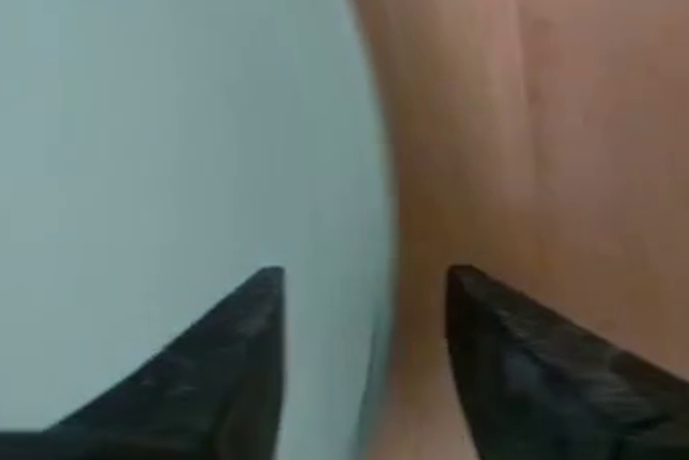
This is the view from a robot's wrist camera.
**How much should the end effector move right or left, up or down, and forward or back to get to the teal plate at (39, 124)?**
Left by 7.3 centimeters, up by 1.8 centimeters and forward by 5.2 centimeters.

